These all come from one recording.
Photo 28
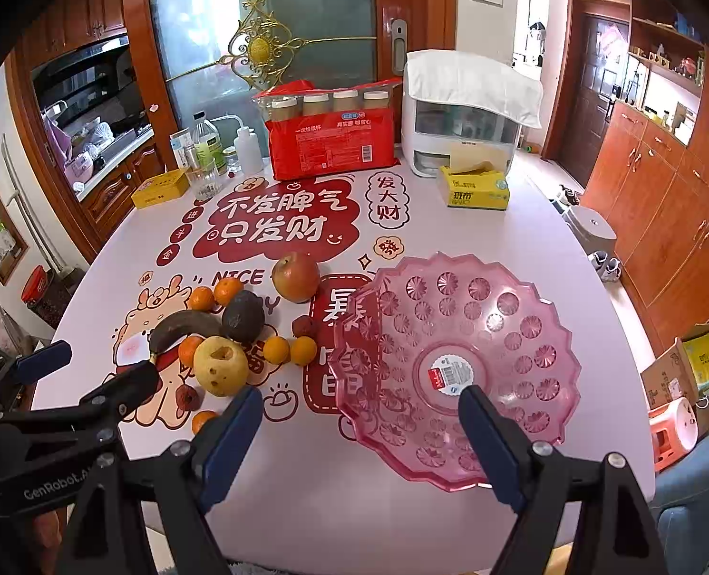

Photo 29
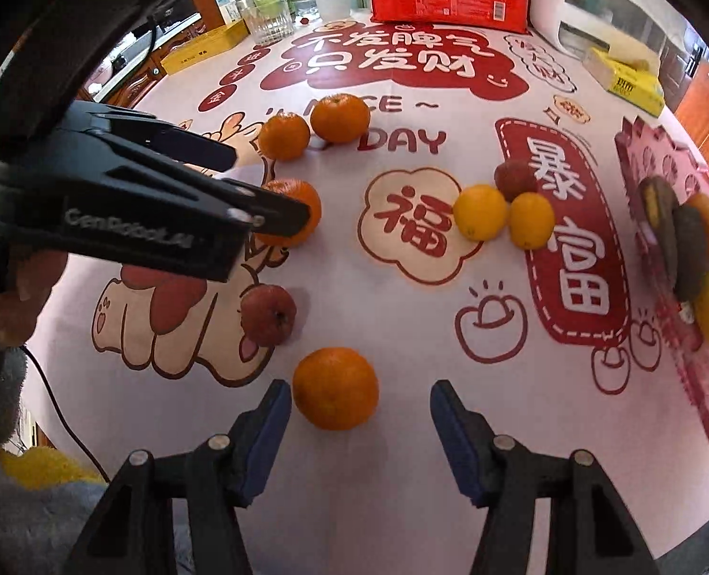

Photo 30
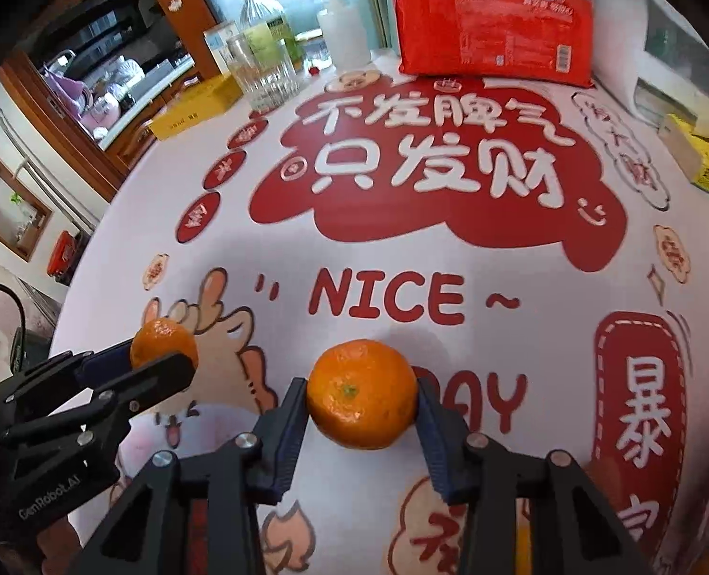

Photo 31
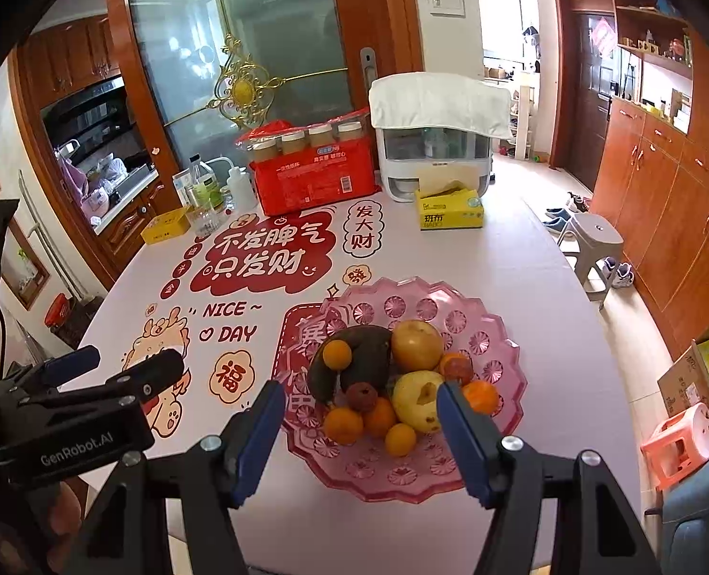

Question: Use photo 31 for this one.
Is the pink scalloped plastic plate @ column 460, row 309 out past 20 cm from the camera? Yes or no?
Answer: Yes.

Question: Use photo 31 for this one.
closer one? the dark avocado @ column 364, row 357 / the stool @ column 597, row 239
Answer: The dark avocado.

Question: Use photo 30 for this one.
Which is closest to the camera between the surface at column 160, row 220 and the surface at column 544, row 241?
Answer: The surface at column 544, row 241.

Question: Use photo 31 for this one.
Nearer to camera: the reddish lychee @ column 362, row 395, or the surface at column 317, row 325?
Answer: The reddish lychee @ column 362, row 395.

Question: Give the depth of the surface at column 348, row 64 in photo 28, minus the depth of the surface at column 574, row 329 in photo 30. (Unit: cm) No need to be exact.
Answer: 46 cm.

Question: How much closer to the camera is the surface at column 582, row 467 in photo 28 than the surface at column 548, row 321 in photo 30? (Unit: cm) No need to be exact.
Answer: 8 cm.

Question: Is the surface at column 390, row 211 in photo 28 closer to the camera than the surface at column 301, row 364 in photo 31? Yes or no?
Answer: No.

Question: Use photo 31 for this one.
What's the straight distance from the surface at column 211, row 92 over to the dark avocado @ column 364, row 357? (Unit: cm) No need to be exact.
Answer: 85 cm.

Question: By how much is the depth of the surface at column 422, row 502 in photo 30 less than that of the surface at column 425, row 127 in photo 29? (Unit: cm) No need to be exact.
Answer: 10 cm.

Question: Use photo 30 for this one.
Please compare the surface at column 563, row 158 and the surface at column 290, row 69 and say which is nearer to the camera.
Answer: The surface at column 563, row 158.

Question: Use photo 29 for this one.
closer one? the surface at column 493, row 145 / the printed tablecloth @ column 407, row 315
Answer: The printed tablecloth @ column 407, row 315.

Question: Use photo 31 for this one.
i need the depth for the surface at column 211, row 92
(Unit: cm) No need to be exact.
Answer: 64 cm.

